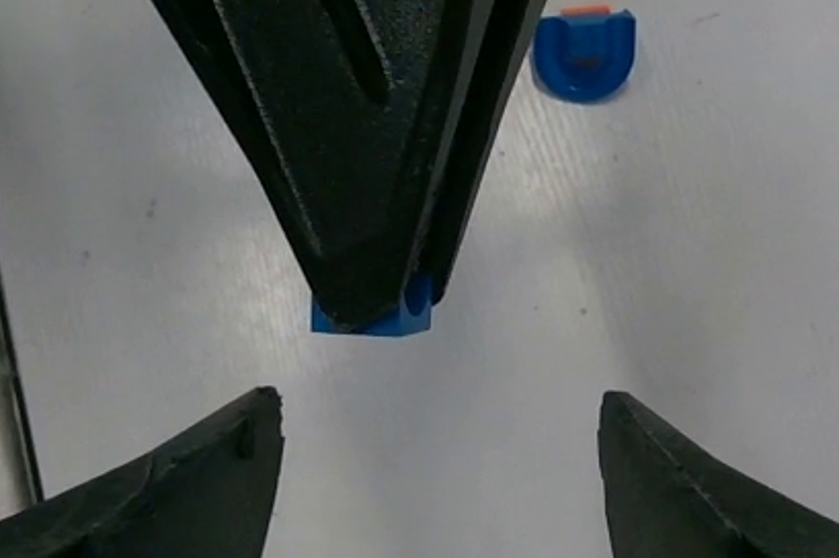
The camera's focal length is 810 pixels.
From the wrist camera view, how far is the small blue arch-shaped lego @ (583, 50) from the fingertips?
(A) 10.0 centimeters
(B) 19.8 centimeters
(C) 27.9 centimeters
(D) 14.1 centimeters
C

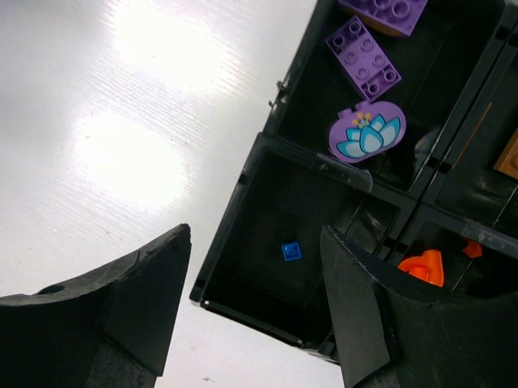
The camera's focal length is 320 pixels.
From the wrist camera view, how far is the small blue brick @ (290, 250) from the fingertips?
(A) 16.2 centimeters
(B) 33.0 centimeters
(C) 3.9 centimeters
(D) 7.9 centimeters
A

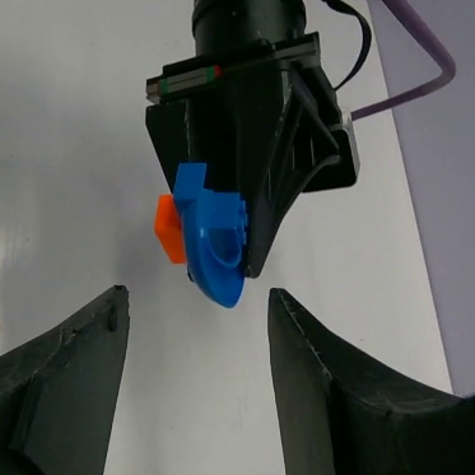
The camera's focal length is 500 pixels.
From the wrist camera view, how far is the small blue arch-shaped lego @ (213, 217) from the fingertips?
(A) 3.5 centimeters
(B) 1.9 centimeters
A

